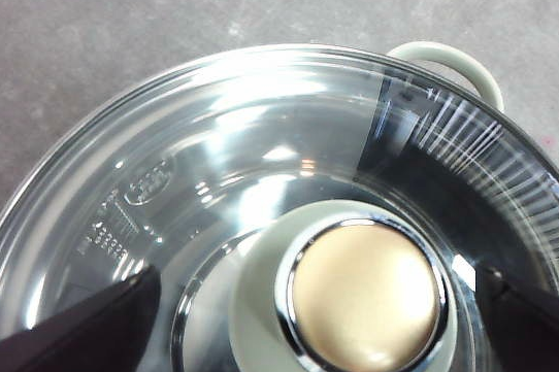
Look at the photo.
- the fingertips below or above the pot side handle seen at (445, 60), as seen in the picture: below
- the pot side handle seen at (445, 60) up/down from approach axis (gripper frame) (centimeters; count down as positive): -4.6
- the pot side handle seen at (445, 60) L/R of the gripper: right
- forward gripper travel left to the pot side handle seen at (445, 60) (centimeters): 14.4
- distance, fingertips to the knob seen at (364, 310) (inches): 0.7
